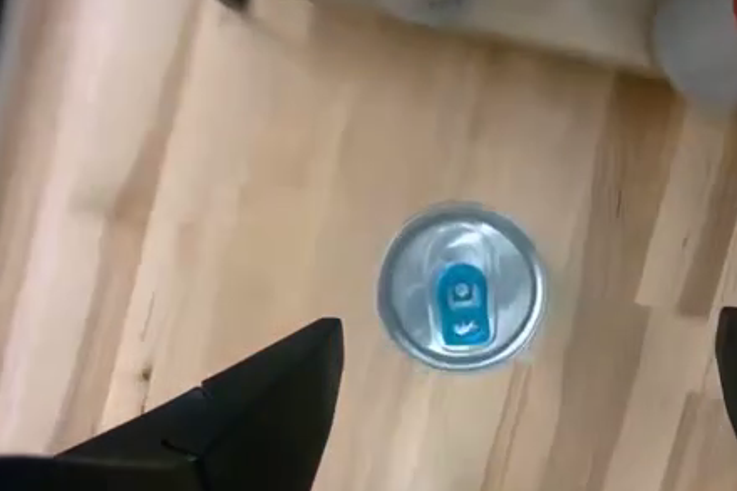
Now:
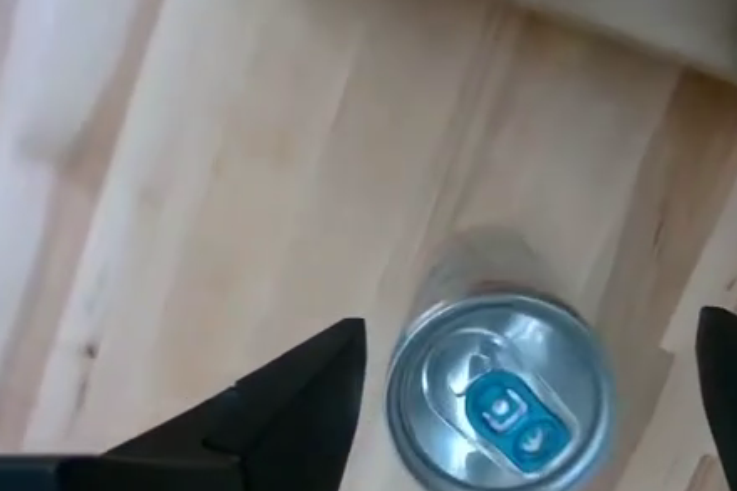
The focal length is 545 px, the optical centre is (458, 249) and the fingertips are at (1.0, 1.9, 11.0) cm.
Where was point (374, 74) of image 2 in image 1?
[371, 106]
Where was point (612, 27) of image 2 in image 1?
[556, 45]
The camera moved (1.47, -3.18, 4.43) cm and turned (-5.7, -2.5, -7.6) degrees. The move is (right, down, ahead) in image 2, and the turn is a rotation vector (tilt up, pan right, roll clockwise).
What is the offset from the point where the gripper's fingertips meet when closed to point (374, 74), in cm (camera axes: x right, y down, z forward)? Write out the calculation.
Match in image 1: (371, 106)
Lens distortion: small
Corrected for the turn = (371, 106) rotated by (5.7, 2.5, 7.6) degrees = (417, 38)
Parallax in x = 417 − 374 = 43 px
Pixels from centre = 417 − 458 = -41 px
Depth = (focal length × move right − pixels from centre × move ahead) ÷ parallax = (545 × 1.47 − (-41) × 4.43) ÷ 43 = (801.15 − (-181.63)) ÷ 43 = 982.78 ÷ 43 = 22.9 cm
Right of the camera = (x − centre x) × depth ÷ focal length = (374 − 458) × 22.9 ÷ 545 = -3.5 cm
Down from the camera = (y − centre y) × depth ÷ focal length = (74 − 249) × 22.9 ÷ 545 = -7.4 cm
Offset = (right, down, depth) − fingertips = (-3.5, -7.4, 22.9) − (1.0, 1.9, 11.0) = (-4.5, -9.3, 11.9) cm
Between the fingers? no
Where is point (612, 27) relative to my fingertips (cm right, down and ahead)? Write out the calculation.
Match in image 1: (556, 45)
Lens distortion: small
Corrected for the turn = (556, 45) rotated by (5.7, 2.5, 7.6) degrees = (617, -4)
Parallax in y = -4 − 27 = -31 px
Pixels from centre = -4 − 249 = -253 px
Depth = (focal length × move down − pixels from centre × move ahead) ÷ parallax = (545 × (-3.18) − (-253) × 4.43) ÷ (-31) = (-1733.1 − (-1120.79)) ÷ (-31) = -612.31 ÷ (-31) = 19.8 cm
Right of the camera = (x − centre x) × depth ÷ focal length = (612 − 458) × 19.8 ÷ 545 = 5.6 cm
Down from the camera = (y − centre y) × depth ÷ focal length = (27 − 249) × 19.8 ÷ 545 = -8.1 cm
Offset = (right, down, depth) − fingertips = (5.6, -8.1, 19.8) − (1.0, 1.9, 11.0) = (4.6, -10.0, 8.8) cm
Between the fingers? no
